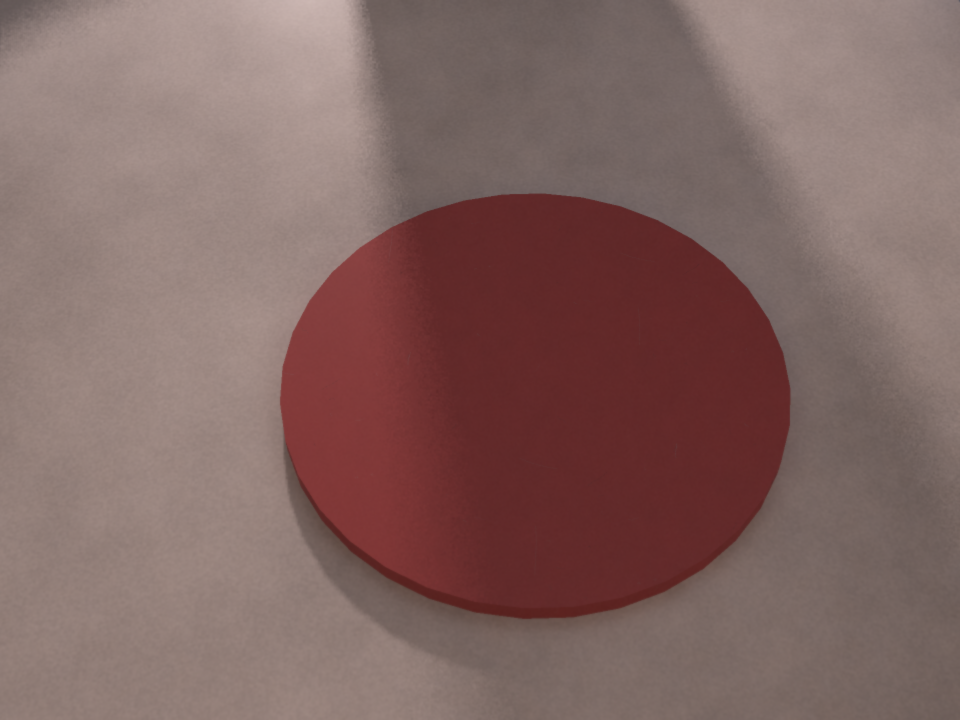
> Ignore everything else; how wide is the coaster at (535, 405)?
9.4 cm.
